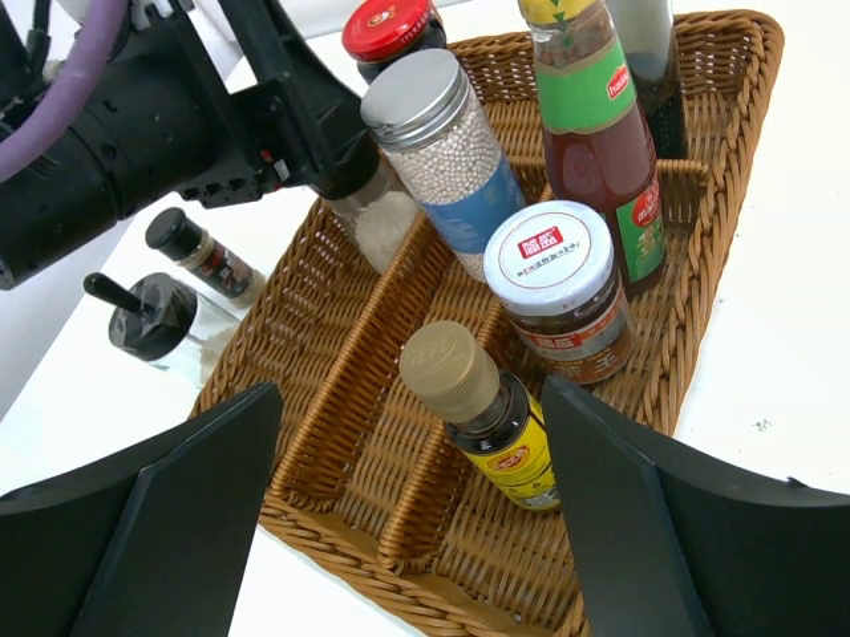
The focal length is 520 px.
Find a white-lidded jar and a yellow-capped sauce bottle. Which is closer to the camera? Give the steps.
White-lidded jar: pixel (550, 266), depth ≈ 24.2 cm
Yellow-capped sauce bottle: pixel (492, 417), depth ≈ 19.1 cm
Depths: 19.1 < 24.2
Closer to the camera: yellow-capped sauce bottle
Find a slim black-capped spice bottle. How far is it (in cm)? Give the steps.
Position in the image: (175, 235)
Opposite edges: (194, 274), (217, 241)
Size in the image = sqrt((217 - 194)^2 + (274 - 241)^2) = 40 px
Physical size ≈ 3.4 cm
Depth = focal length * physical size / size in the image = 520 * 3.4 / 40 = 44.2 cm
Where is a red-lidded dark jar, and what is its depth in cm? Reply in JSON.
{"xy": [388, 29], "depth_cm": 33.6}
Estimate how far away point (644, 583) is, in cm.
8.0
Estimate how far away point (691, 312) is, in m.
0.246
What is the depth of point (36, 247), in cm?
18.9
